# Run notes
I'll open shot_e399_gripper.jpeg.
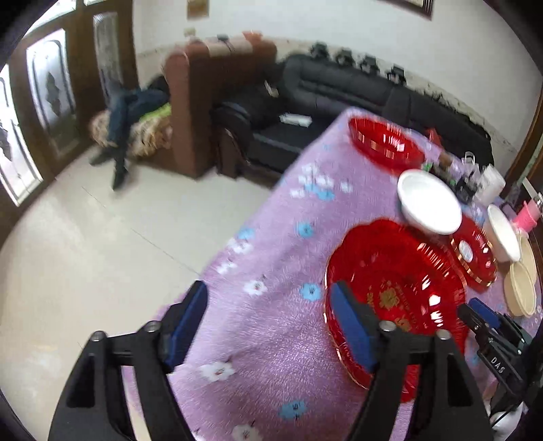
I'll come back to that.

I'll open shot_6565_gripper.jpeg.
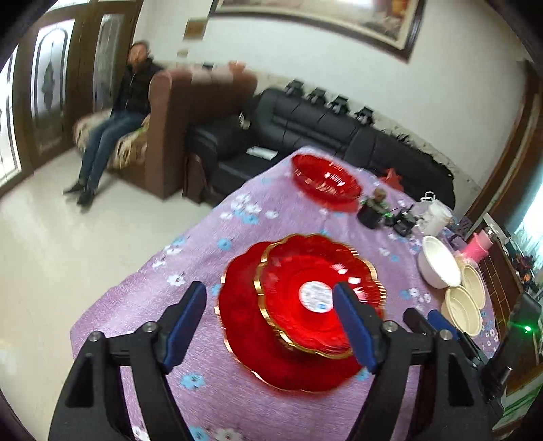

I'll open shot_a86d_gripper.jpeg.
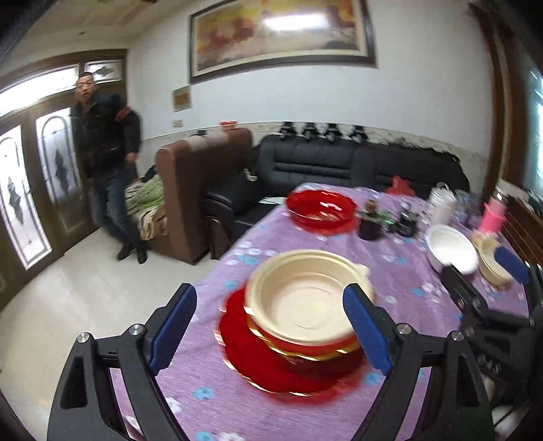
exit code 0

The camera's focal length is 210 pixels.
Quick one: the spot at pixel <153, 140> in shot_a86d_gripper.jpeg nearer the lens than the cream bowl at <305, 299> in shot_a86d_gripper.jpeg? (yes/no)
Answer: no
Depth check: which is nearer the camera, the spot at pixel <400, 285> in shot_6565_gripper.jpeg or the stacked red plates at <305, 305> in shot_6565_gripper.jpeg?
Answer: When the spot at pixel <400, 285> in shot_6565_gripper.jpeg and the stacked red plates at <305, 305> in shot_6565_gripper.jpeg are compared by distance to the camera, the closer is the stacked red plates at <305, 305> in shot_6565_gripper.jpeg.
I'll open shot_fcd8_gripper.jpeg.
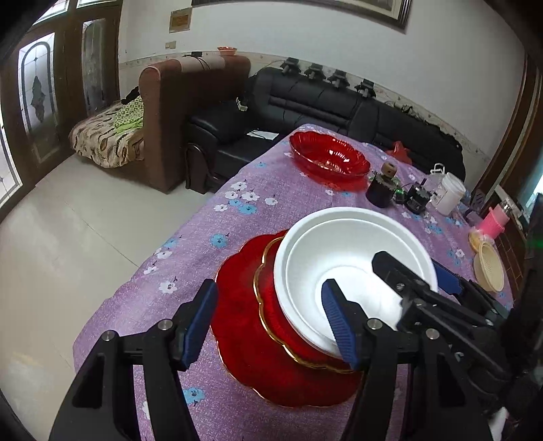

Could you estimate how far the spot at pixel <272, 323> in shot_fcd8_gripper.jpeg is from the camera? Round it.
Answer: The distance from the camera to the spot at pixel <272, 323> in shot_fcd8_gripper.jpeg is 6 inches.
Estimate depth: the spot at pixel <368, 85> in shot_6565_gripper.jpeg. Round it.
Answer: Looking through the camera, the spot at pixel <368, 85> in shot_6565_gripper.jpeg is about 48 inches away.
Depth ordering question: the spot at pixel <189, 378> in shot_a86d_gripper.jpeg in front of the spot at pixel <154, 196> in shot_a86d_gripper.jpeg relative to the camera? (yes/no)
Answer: yes
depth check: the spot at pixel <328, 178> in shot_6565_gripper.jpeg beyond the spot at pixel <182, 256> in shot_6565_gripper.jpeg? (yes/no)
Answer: yes
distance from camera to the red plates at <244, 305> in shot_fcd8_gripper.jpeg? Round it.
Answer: The depth of the red plates at <244, 305> in shot_fcd8_gripper.jpeg is 9 inches.
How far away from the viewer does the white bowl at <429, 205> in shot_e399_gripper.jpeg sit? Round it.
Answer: In camera coordinates, the white bowl at <429, 205> in shot_e399_gripper.jpeg has a depth of 11 inches.
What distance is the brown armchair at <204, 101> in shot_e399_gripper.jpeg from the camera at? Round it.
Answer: The camera's distance to the brown armchair at <204, 101> in shot_e399_gripper.jpeg comes out to 39 inches.
